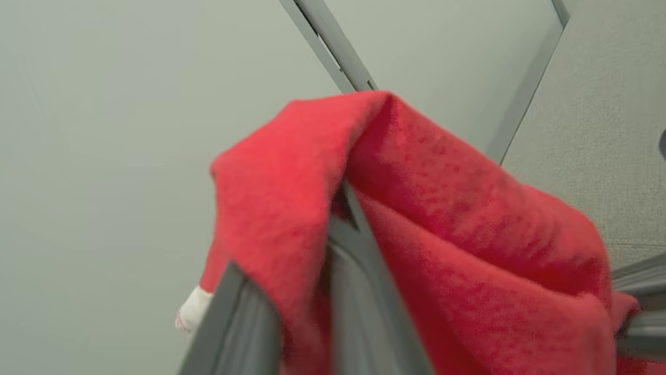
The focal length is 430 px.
the surface at 316,0 depth: 697 millimeters
the surface at 14,178 or the surface at 649,4 farther away: the surface at 649,4
larger camera distance the surface at 15,76 or the surface at 115,167: the surface at 115,167
the surface at 497,75 z-depth: 1073 millimeters
the surface at 41,133 depth value: 419 millimeters
